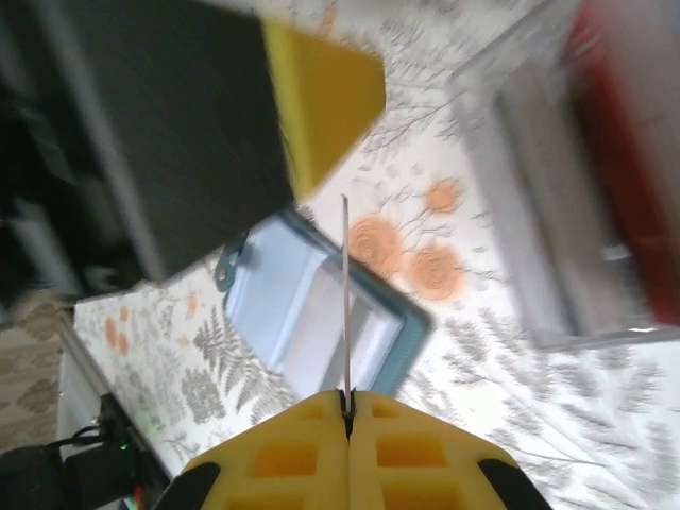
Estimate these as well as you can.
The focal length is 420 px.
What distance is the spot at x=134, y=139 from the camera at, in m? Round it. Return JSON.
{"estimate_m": 0.07}

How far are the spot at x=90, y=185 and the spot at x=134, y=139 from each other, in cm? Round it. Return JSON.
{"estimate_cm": 2}

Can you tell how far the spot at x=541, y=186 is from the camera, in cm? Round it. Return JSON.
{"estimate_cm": 13}

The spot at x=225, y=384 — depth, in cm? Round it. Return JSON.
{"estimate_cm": 35}

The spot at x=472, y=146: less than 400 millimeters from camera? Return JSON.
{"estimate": true}

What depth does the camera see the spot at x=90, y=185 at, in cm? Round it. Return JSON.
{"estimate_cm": 8}

